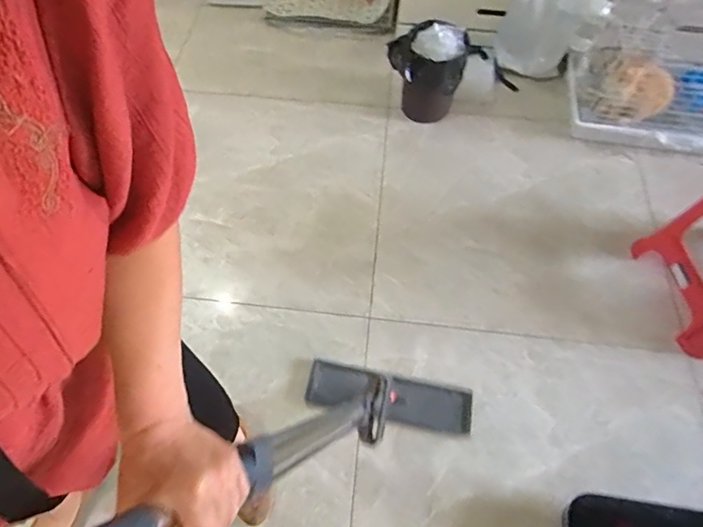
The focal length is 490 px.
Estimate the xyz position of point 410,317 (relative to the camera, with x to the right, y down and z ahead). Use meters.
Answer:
(0.149, 0.137, 1.248)

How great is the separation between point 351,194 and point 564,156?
68.1 centimetres

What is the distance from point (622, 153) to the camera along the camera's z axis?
5.081 ft

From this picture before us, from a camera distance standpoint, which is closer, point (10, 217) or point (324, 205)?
point (10, 217)

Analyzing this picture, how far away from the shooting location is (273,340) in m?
1.213

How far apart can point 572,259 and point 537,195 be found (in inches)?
8.55

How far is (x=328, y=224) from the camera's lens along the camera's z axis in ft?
4.634

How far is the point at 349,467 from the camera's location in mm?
1076

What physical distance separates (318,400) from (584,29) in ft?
4.443

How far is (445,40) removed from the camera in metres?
1.371

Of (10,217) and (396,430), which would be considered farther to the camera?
(396,430)

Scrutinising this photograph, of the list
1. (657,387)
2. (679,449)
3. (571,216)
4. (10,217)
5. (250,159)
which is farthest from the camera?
(250,159)

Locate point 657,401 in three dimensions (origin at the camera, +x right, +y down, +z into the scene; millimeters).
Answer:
(689, 311, 1128)

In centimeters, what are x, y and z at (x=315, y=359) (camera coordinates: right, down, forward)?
(-9.0, 23.3, 117.9)

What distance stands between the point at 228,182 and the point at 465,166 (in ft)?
2.404

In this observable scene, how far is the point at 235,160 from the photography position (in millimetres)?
1559

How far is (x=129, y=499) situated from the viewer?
336mm

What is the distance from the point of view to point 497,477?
1077 millimetres

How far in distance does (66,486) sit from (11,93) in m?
0.395

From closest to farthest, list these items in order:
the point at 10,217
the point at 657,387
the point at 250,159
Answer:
the point at 10,217, the point at 657,387, the point at 250,159

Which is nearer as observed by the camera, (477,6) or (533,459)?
(533,459)

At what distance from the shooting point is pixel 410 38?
4.623 ft

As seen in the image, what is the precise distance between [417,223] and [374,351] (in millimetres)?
403
